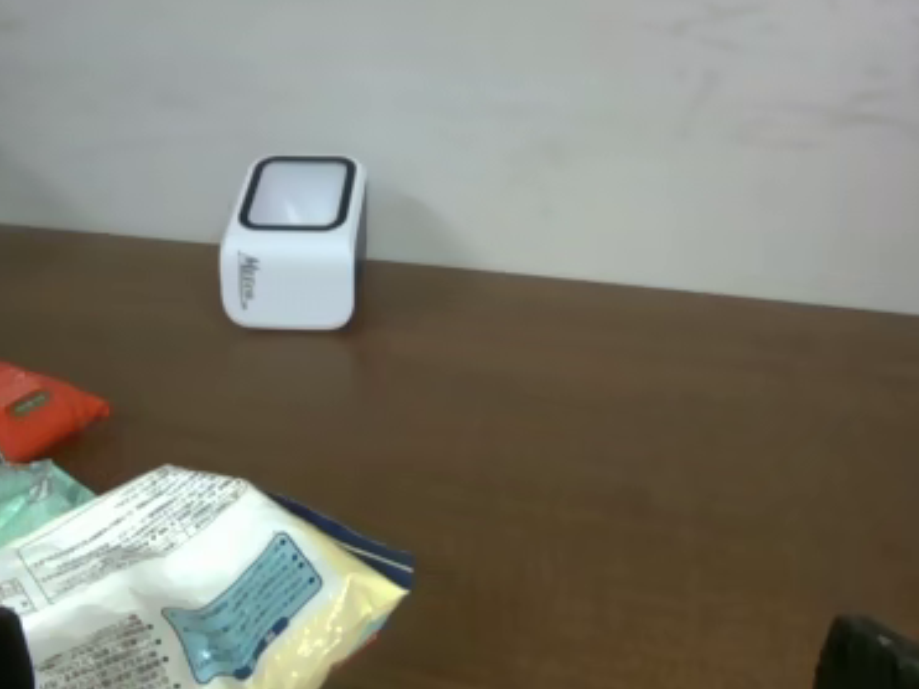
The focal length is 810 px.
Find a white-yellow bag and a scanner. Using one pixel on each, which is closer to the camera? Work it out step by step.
White-yellow bag: at (152, 623), depth ≈ 27.1 cm
Scanner: at (296, 239), depth ≈ 53.0 cm
Comparison: 27.1 < 53.0
Closer: white-yellow bag
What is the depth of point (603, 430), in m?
0.448
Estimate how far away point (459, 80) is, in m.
0.583
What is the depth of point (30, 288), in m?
0.617
